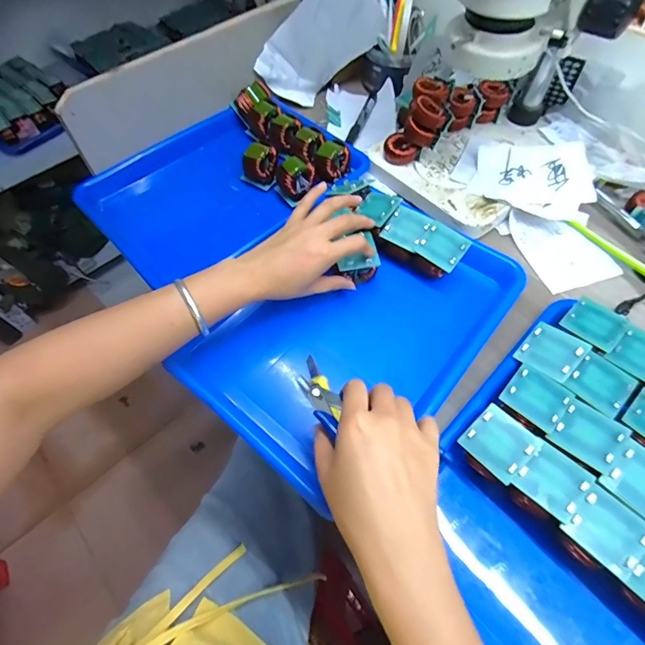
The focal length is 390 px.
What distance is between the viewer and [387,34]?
0.62 m

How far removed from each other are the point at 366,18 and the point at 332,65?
0.08 m

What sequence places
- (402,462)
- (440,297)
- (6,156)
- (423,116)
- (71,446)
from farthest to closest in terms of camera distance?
(71,446) → (6,156) → (423,116) → (440,297) → (402,462)

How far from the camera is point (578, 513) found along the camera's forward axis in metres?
0.28

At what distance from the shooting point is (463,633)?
21.1 cm

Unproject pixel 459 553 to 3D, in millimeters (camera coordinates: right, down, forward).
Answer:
(109, 184, 310)

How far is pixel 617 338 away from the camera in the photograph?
358 mm

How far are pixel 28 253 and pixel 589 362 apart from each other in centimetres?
148.8

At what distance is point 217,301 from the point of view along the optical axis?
1.170ft

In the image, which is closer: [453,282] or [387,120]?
[453,282]

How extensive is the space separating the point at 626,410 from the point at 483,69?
0.34m

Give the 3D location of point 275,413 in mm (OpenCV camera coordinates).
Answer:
(-45, 87, 370)

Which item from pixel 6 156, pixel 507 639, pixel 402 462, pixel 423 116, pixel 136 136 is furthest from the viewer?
pixel 6 156

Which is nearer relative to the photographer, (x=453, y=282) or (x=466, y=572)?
(x=466, y=572)

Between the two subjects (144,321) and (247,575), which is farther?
(247,575)

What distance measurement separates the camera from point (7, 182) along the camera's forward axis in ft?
3.33

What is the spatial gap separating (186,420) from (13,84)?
3.390 ft

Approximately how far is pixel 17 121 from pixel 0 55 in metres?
0.28

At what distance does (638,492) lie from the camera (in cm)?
29.1

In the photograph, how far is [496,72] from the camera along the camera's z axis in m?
0.38

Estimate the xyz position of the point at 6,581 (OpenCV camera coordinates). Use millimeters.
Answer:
(-759, 623, 939)

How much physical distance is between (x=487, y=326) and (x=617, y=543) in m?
0.20

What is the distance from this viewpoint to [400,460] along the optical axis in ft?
0.79
